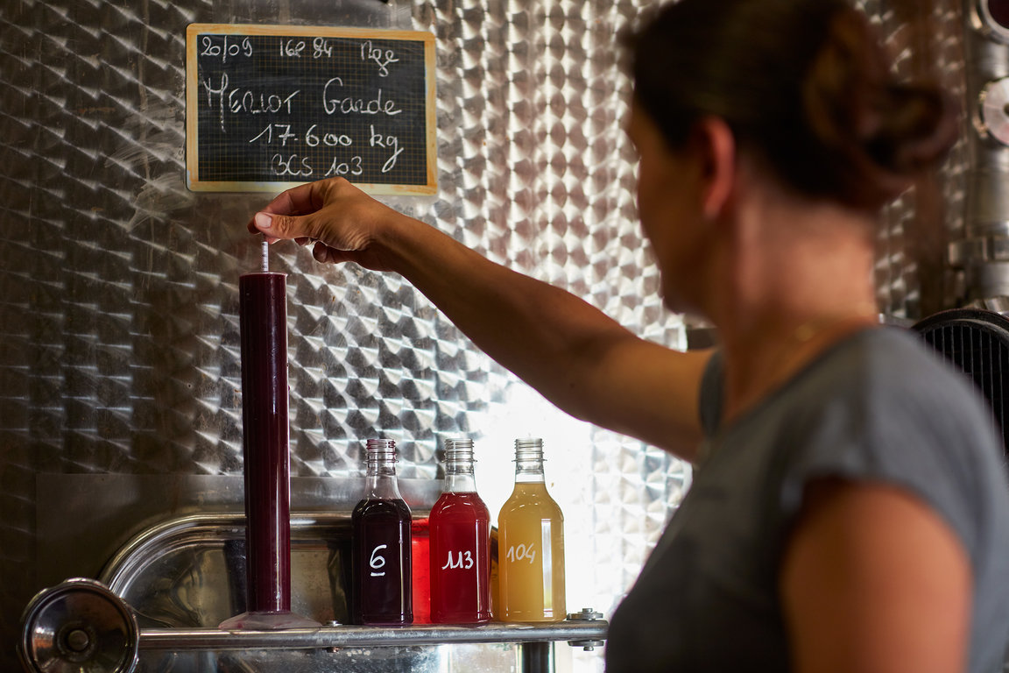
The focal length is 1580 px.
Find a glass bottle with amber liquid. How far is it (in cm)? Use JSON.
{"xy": [530, 544], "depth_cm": 153.1}
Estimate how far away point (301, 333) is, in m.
1.61
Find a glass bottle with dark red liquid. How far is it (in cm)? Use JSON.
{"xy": [460, 544], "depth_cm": 151.2}
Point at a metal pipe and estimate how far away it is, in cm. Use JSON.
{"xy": [370, 635], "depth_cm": 145.1}
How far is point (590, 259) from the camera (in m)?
1.67
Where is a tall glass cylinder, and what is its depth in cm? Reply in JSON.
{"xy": [265, 441], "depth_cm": 148.8}
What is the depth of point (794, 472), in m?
0.90
